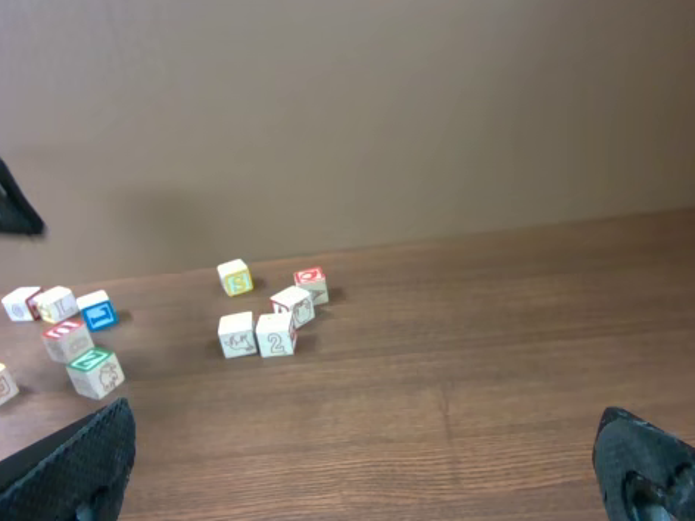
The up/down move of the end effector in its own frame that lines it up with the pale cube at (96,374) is 19.1 cm down.
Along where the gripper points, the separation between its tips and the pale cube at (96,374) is 25.5 cm.
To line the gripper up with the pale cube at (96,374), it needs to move 23.2 cm left.
